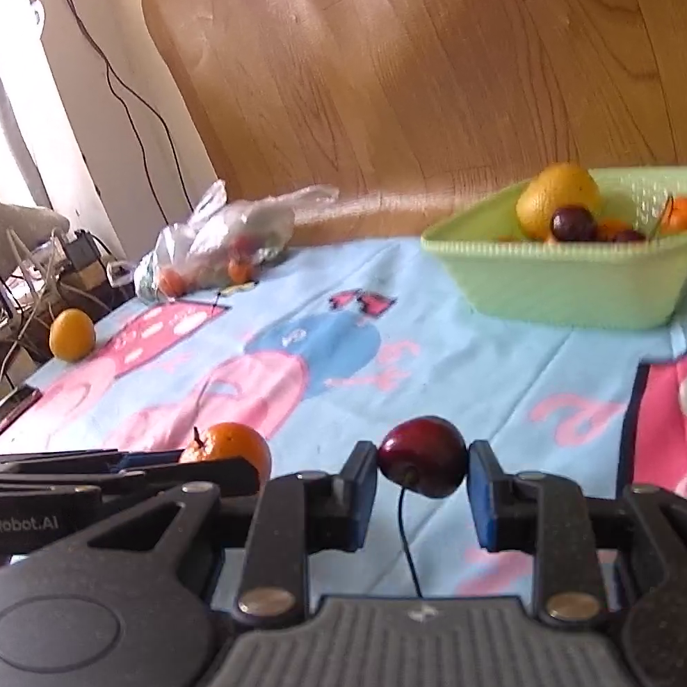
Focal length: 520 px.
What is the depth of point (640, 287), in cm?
23.4
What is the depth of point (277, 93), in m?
0.59
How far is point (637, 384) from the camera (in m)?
0.22
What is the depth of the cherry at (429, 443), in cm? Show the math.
True span ≈ 2.2 cm
Opposite edges: (407, 489), (443, 418)
Apparent span = sqrt((443 - 407)^2 + (489 - 418)^2) = 80 px
Distance = focal length * true span / apparent span = 520 * 2.2 / 80 = 14.3 cm
